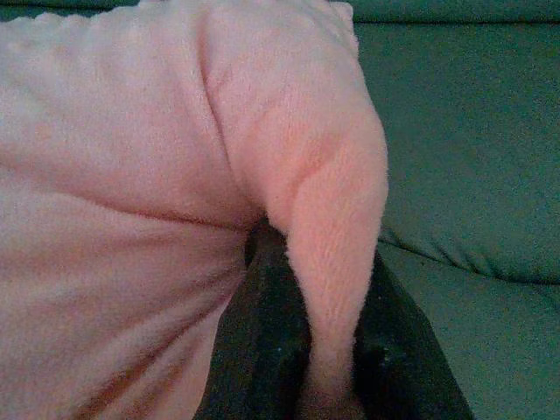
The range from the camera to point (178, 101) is 9.5 centimeters.
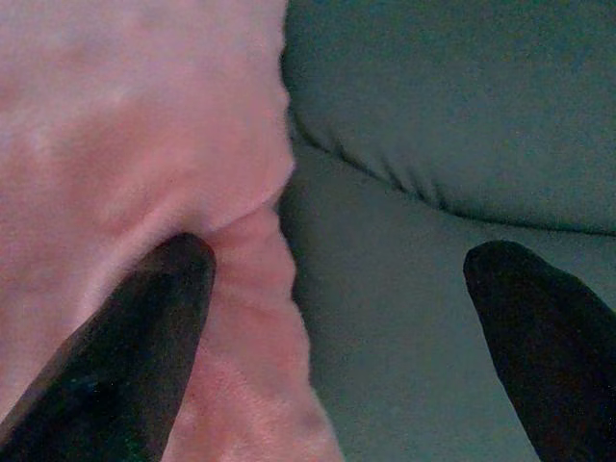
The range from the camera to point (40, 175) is 8.1 centimeters.
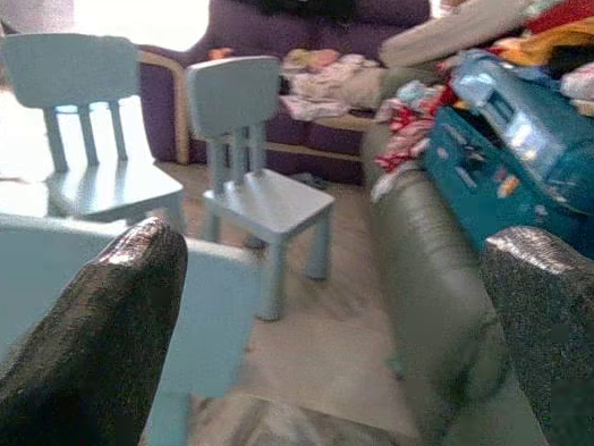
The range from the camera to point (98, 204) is 102.5 centimeters.
